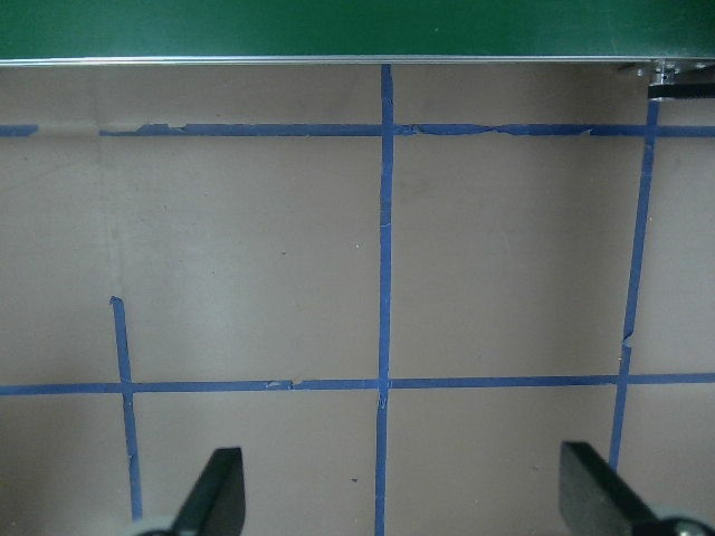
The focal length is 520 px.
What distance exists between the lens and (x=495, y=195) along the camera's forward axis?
0.48m

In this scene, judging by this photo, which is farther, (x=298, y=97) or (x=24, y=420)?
(x=24, y=420)

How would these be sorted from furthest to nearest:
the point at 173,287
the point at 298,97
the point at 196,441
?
the point at 196,441
the point at 173,287
the point at 298,97

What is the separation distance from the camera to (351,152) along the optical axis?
463 millimetres

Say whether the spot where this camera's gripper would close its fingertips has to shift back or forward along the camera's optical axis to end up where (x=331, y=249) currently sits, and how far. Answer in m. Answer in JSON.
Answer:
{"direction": "forward", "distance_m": 0.320}

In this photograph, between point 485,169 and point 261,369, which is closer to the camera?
point 485,169

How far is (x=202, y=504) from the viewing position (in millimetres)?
115

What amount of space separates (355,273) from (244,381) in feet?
0.50

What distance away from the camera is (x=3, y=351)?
1.598 feet

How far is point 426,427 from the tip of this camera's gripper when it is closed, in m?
0.38

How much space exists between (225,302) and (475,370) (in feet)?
0.82

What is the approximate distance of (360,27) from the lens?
0.37 m

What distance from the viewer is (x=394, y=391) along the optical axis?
1.677 feet

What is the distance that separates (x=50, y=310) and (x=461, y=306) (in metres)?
0.39

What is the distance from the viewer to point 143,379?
1.636ft

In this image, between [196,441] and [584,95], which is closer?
[584,95]

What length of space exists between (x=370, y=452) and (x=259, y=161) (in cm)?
30.4

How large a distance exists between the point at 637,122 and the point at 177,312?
45.5cm

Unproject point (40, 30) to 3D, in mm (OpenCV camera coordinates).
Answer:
(-226, -169, 366)

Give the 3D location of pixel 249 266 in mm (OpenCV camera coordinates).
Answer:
(-102, -2, 480)

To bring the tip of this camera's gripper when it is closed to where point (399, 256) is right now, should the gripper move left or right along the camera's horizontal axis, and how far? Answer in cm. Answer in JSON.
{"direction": "right", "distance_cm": 2.5}

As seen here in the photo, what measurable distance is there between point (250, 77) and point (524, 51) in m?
0.22

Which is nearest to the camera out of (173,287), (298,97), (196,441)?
(298,97)

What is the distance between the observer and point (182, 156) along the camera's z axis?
45.8 cm

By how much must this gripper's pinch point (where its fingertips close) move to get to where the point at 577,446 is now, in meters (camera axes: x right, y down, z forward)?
(0.046, -0.010, -0.022)

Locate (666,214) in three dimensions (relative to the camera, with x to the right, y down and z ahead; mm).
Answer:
(287, -50, 485)

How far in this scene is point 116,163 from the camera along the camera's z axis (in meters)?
0.46
